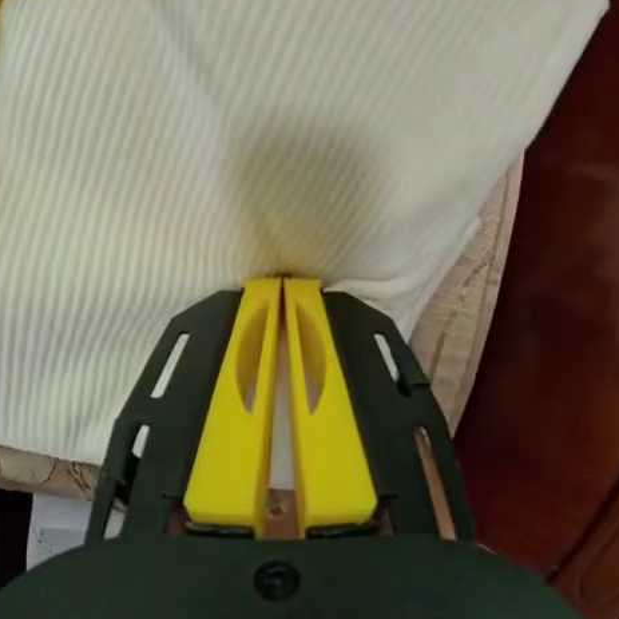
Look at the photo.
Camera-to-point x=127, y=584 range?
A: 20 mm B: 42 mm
B: 42 mm
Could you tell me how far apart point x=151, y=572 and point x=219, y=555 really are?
11 mm.
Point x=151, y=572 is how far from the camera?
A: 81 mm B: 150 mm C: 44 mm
C: 44 mm
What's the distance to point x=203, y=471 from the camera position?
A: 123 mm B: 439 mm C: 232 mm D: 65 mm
D: 65 mm
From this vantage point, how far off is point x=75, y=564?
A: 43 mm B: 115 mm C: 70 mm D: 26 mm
A: 43 mm
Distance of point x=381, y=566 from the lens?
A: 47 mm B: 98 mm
A: 47 mm
